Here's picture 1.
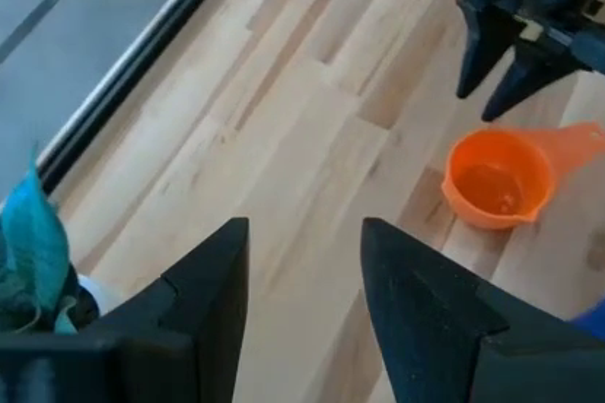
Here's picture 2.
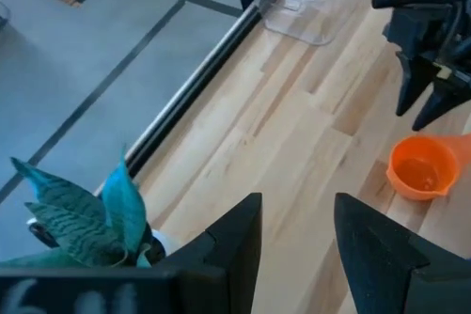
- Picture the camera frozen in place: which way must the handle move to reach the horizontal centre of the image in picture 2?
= left
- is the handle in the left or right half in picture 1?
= right
